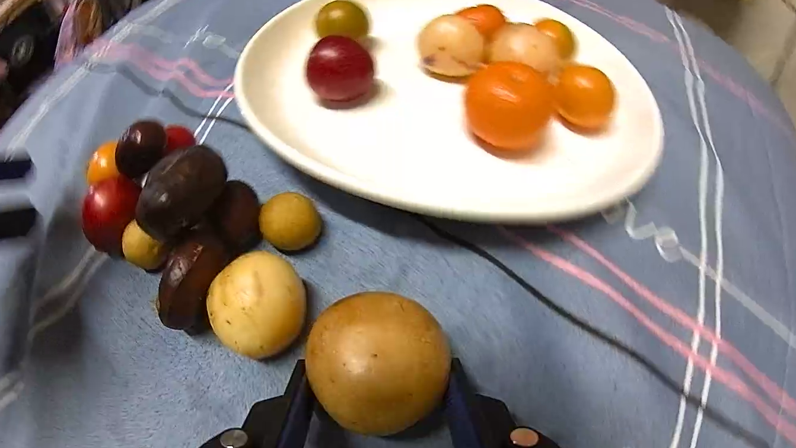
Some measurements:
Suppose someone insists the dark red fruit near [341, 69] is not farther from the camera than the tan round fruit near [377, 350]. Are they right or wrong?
wrong

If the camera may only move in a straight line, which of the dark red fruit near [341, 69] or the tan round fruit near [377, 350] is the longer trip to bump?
the dark red fruit

